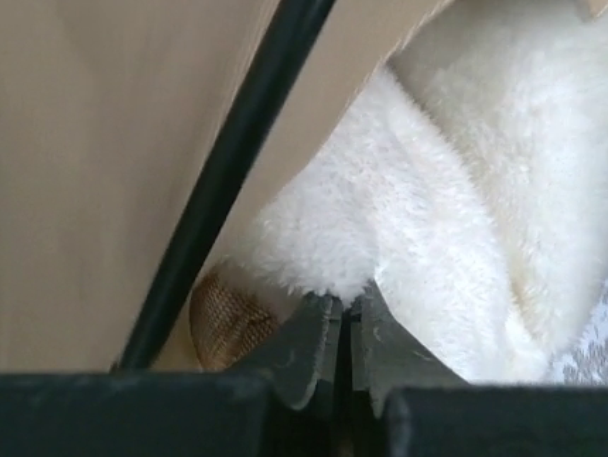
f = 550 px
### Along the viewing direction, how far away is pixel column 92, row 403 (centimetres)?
Its depth is about 3.4 centimetres.

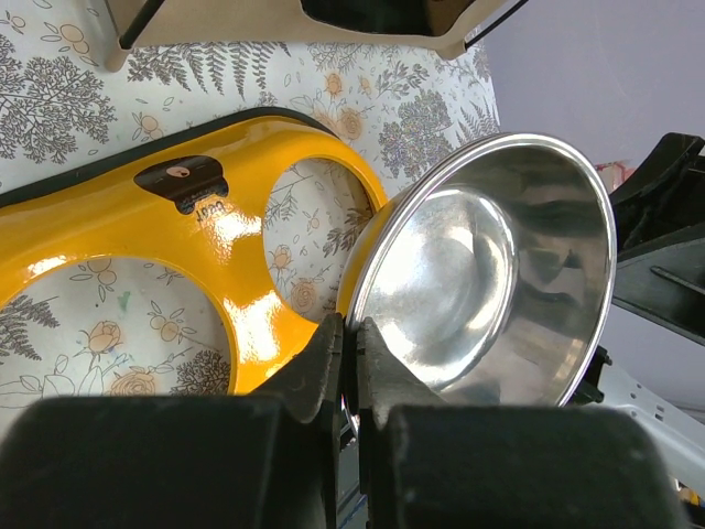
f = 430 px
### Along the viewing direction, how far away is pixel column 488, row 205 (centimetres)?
Its depth is about 19.1 centimetres.

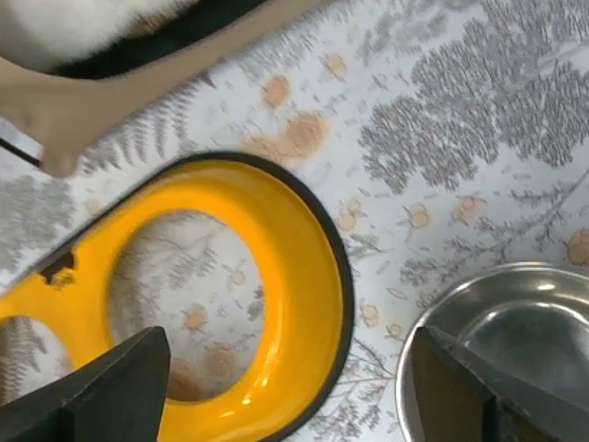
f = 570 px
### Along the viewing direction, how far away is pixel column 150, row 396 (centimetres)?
Its depth is about 12.7 centimetres.

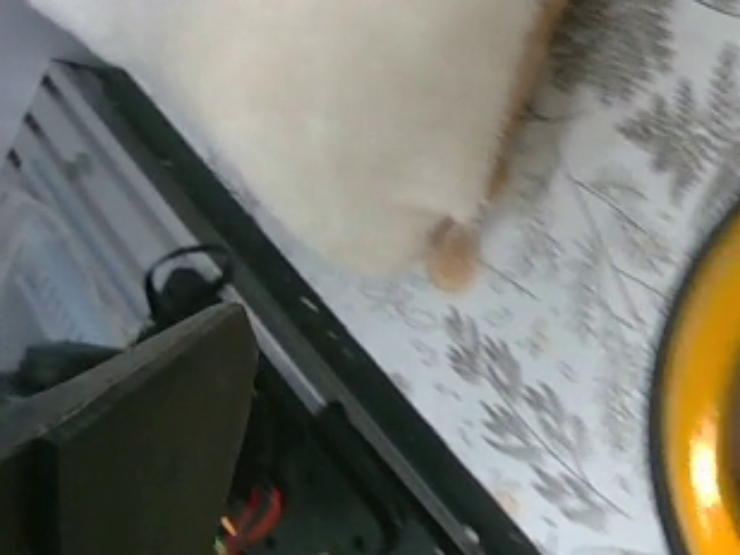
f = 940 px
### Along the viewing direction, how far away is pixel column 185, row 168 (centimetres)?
Its depth is about 55.0 centimetres.

